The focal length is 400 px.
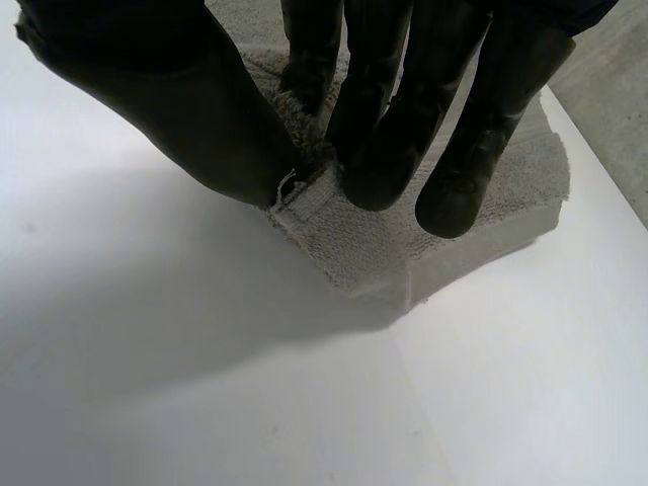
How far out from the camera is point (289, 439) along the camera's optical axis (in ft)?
0.427

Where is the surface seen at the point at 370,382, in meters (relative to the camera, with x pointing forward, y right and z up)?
(0.160, 0.020, -0.057)

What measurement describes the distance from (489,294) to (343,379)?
0.422 ft

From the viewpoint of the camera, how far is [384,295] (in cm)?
17.6

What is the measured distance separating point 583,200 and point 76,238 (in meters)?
0.477

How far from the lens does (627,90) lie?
21.06 inches

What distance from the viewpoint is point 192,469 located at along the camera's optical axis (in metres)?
0.111

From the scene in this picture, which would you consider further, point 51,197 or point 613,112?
point 613,112

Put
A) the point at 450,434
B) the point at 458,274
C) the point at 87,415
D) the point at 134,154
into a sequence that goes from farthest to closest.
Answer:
the point at 458,274
the point at 450,434
the point at 134,154
the point at 87,415

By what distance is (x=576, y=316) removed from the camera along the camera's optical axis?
291 mm

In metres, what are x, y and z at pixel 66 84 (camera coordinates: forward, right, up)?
(0.145, -0.094, 0.057)

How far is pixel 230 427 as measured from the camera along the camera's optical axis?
12.2 cm

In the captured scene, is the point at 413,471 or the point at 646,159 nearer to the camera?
the point at 413,471

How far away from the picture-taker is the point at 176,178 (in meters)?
0.152

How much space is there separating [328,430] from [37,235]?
11.3 cm

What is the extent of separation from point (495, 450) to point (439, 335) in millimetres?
56

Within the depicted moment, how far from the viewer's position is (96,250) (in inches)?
4.88
